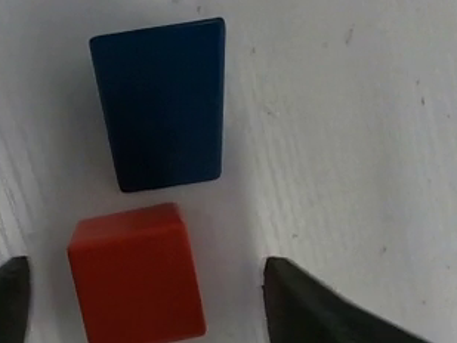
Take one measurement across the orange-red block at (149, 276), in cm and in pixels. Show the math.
Actual size ≈ 2.7 cm
Edges: (77, 291), (193, 267)
Size in the image = √((193 - 77)² + (291 - 267)²) = 118 px
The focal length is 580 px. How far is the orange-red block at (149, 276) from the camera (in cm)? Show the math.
Distance from the camera = focal length × actual size / size in the image = 580 × 2.7 / 118 = 13.3 cm
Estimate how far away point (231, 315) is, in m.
0.160
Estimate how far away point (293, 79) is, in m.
0.149
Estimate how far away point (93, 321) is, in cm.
13.3
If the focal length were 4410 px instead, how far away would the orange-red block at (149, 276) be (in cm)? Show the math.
Distance from the camera = focal length × actual size / size in the image = 4410 × 2.7 / 118 = 100.9 cm
